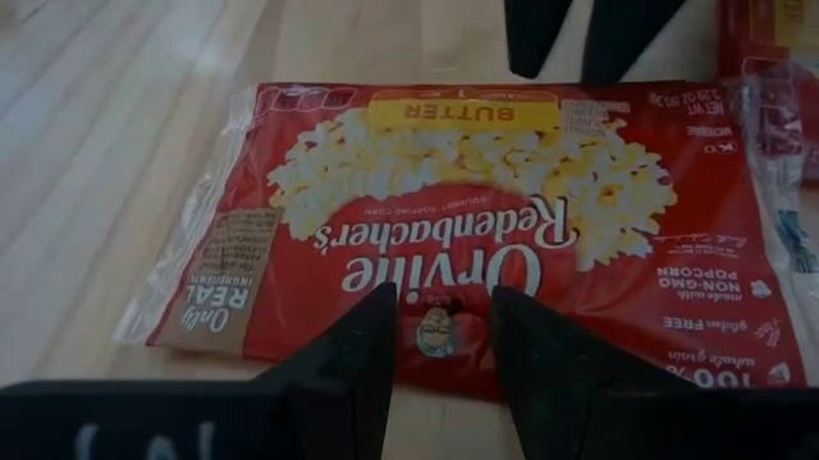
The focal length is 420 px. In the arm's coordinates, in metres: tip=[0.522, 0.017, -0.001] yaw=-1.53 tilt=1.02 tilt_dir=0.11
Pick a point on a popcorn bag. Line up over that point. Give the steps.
Popcorn bag: at (486, 243)
Spot straight below the gripper: (451, 306)
Error right in the image ~ 0.010 m
Error up in the image ~ 0.012 m
Image right, in the arm's axes = (cos(yaw), sin(yaw)) = (cos(-1.53), sin(-1.53)) = (0.041, -0.999)
Image up, in the arm's axes = (-sin(yaw), cos(yaw)) = (0.999, 0.041)
Move = error right * image right + error up * image up = 0.010 * (0.041, -0.999) + 0.012 * (0.999, 0.041) = (0.012, -0.009) m
New position = tip + move = (0.522, 0.017) + (0.012, -0.009) = (0.534, 0.008) m
Length of the move = sqrt(0.012**2 + (-0.009)**2) = 0.015 m
Lined up before moving (within 0.02 m)? 0.015 < 0.02, so yes
